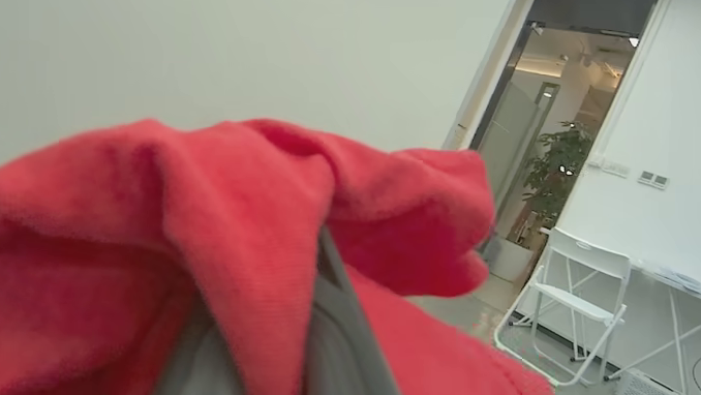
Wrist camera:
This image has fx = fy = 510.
Is the camera more than 100 centimetres away from the surface at (x=293, y=101)? (yes/no) -> No
Find the distance between the surface at (x=290, y=2) and the surface at (x=150, y=3). Reply in plain English. -> About 22.5 centimetres apart.
Determine whether the surface at (x=150, y=3) or the surface at (x=571, y=272) is closer to the camera. Reply in plain English. -> The surface at (x=150, y=3), I think.
